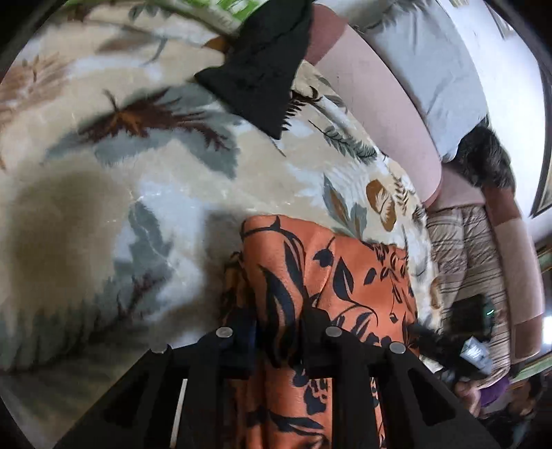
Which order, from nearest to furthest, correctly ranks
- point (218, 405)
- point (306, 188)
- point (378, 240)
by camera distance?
point (218, 405) → point (306, 188) → point (378, 240)

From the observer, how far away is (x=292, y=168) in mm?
223

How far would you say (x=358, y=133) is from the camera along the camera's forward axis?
0.371 metres

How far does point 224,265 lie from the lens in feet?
0.415

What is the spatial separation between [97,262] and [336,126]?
15.62 inches

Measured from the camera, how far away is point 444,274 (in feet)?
1.989

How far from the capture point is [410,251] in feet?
1.486

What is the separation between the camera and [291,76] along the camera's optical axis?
0.242 metres

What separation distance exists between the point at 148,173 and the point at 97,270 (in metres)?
0.053

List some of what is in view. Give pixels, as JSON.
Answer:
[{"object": "small pale packet", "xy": [477, 353]}]

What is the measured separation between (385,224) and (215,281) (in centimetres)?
35.9

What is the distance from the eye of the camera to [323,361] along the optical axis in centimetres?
6.8

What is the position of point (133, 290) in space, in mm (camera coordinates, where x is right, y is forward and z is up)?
(-64, 79, -24)

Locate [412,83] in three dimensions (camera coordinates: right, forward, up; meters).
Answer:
(0.399, 0.392, 0.447)

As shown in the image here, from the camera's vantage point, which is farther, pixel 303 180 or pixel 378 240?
pixel 378 240

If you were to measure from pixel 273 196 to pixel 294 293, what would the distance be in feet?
0.353

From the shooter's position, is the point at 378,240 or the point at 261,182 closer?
the point at 261,182

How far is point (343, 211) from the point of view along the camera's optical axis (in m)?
0.269
